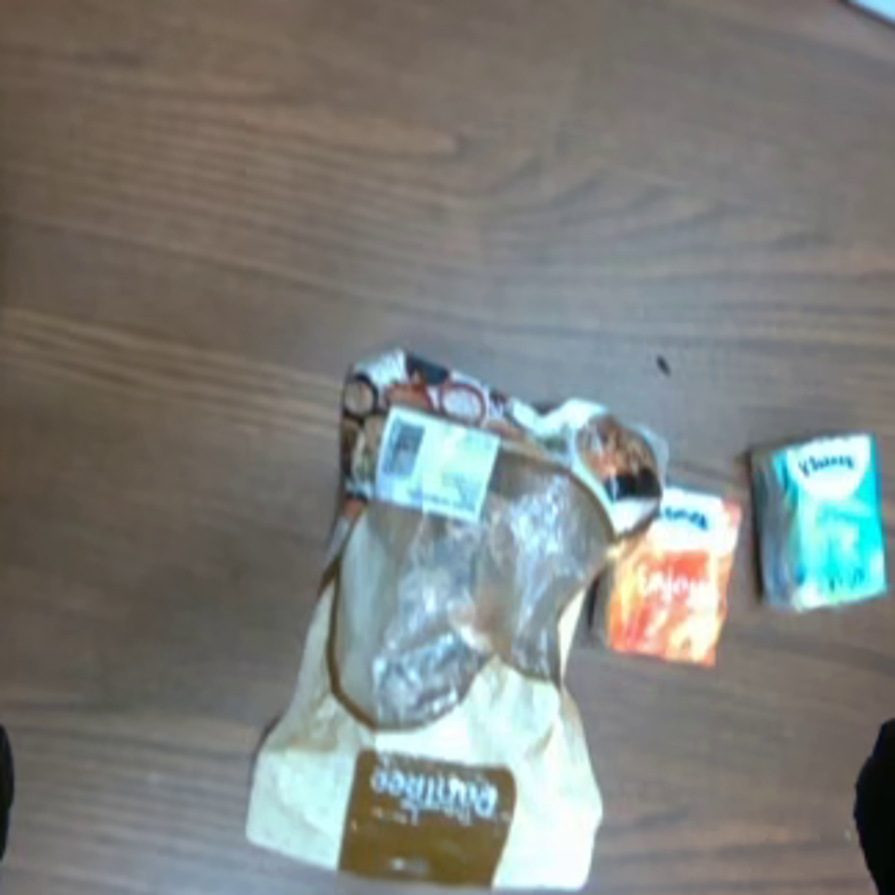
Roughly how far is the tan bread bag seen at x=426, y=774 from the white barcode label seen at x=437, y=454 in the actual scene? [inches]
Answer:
5.3 in
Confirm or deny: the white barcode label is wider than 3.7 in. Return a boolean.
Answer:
false
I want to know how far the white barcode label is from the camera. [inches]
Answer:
14.9 in
